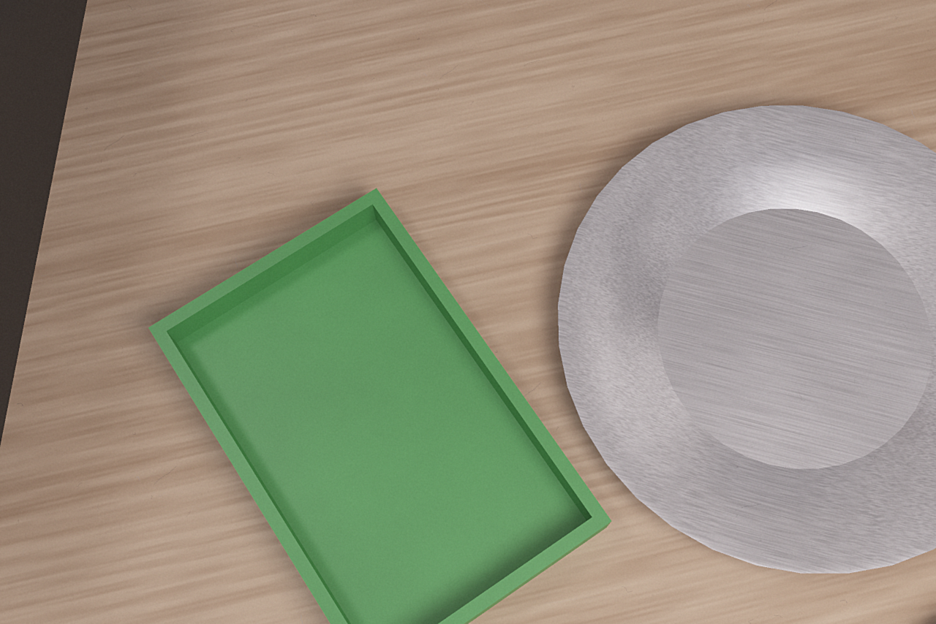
What is the distance between the camera and the plate @ <765, 336>?
(1) 51.2 cm
(2) 25.7 cm
1
I need to know which is nearer the camera, point <374, 44> or point <706, 565>.
(1) point <374, 44>
(2) point <706, 565>
2
What's the range from the camera to the tray @ <377, 427>?
(1) 50.3 cm
(2) 218.8 cm
(3) 456.6 cm
(4) 104.9 cm
1
Check: point <248, 144> nearer than 80 cm to camera?
(1) Yes
(2) No
1
Compute the norm of the vector from the tray @ <377, 427> to the plate @ <765, 336>.
(1) 38.1 cm
(2) 17.4 cm
(3) 8.0 cm
2
Work out how far point <281, 488> is from the camera's viewpoint.
(1) 49.5 cm
(2) 100.5 cm
(3) 204.2 cm
(4) 414.9 cm
1
